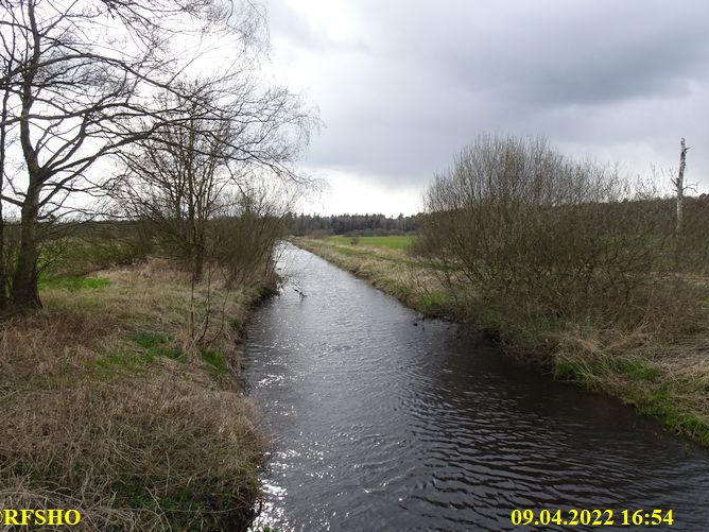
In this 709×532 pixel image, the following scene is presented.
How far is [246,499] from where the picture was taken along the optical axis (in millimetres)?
5223

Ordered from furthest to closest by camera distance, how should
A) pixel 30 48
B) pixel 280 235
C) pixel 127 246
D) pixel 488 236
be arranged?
pixel 280 235 > pixel 127 246 > pixel 488 236 > pixel 30 48

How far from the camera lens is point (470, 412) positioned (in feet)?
27.1

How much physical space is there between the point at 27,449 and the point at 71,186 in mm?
6073

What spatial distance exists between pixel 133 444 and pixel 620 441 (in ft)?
23.6

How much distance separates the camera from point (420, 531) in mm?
4962

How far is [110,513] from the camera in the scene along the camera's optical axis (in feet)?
13.0

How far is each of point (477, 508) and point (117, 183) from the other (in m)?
8.63

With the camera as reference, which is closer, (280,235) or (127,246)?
(127,246)

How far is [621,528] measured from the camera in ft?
16.5

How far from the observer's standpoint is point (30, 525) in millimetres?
3674

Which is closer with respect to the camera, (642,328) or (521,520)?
(521,520)

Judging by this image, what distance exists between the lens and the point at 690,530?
493 centimetres

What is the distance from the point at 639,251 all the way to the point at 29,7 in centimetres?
1339

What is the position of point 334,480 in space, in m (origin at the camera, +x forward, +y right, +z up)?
(5.91, -0.26, -2.90)

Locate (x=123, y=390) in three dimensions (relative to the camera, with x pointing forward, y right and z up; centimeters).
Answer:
(591, -308, -166)

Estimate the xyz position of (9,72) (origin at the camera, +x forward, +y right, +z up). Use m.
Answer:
(5.75, -4.47, 2.50)

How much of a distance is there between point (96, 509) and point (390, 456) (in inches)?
156

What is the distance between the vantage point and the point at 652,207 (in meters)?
10.8

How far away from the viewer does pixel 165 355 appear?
875 centimetres

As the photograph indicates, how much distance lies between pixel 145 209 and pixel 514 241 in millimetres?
12585

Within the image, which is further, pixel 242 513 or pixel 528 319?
pixel 528 319

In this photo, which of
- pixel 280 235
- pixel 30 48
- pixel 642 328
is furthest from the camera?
pixel 280 235
